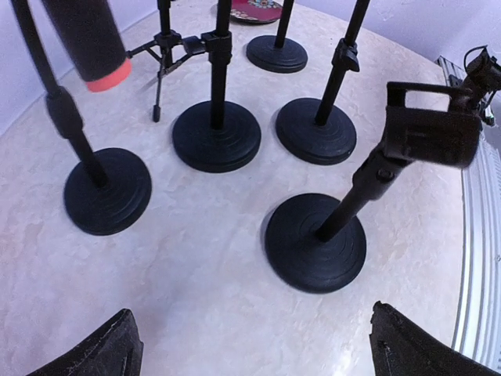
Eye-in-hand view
To put the microphone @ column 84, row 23 at the image centre by sliding the object itself, should it move left or right?
right
To slip past the microphone without contact, should the gripper travel along the left or right part of the frame?
right
